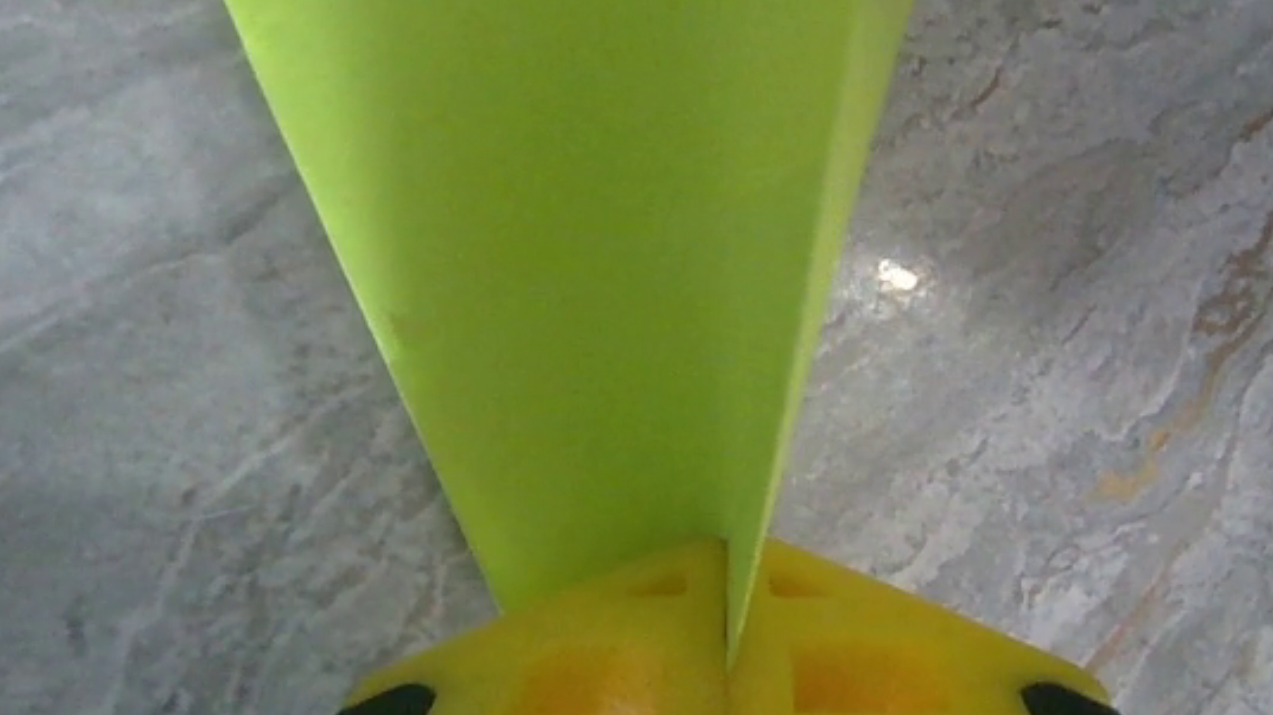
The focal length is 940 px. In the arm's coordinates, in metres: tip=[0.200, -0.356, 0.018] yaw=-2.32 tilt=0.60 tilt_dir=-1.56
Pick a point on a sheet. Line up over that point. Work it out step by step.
Sheet: at (583, 100)
Going straight down, the gripper lands at: (709, 583)
Offset right in the image ≈ -0.017 m
Offset up in the image ≈ 0.047 m
Image right, in the arm's axes = (cos(yaw), sin(yaw)) = (cos(-2.32), sin(-2.32)) = (-0.681, -0.732)
Image up, in the arm's axes = (-sin(yaw), cos(yaw)) = (0.732, -0.681)
Move = offset right × image right + offset up × image up = -0.017 × (-0.681, -0.732) + 0.047 × (0.732, -0.681) = (0.046, -0.020) m
Goal = tip + move = (0.200, -0.356) + (0.046, -0.020) = (0.246, -0.376) m
Length of the move = √(0.046² + (-0.020)²) = 0.050 m
Lined up already (within 0.02 m)? 0.050 ≥ 0.02, so no
